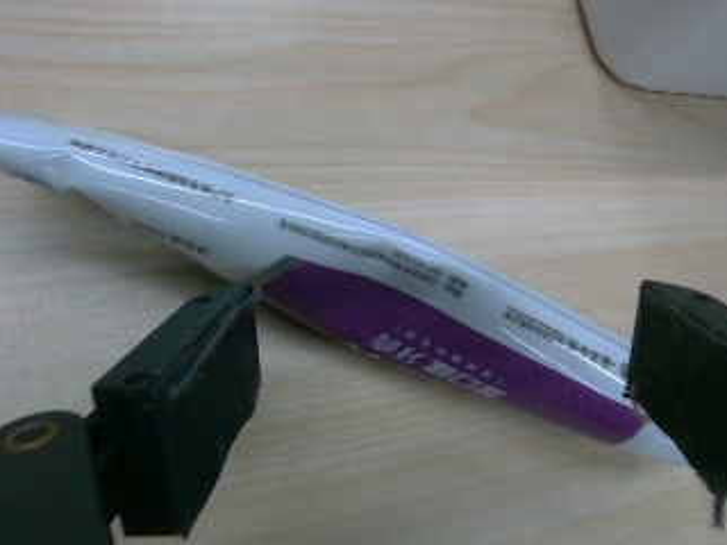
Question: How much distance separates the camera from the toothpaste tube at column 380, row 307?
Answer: About 4.9 in.

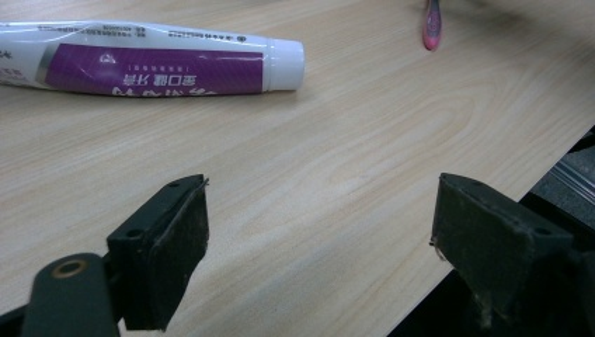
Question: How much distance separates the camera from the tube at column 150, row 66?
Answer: About 6.2 in.

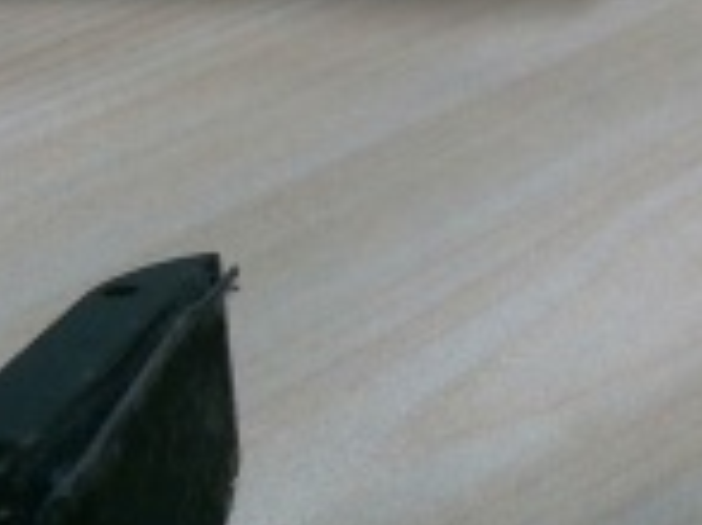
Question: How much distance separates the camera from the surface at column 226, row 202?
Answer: About 6.0 in.

